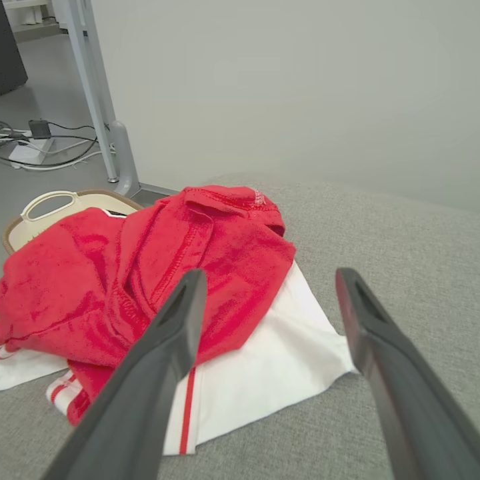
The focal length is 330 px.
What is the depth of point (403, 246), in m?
0.31
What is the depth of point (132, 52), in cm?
67.9
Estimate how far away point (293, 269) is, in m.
0.26
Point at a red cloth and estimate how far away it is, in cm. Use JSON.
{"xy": [91, 277], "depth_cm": 19.7}
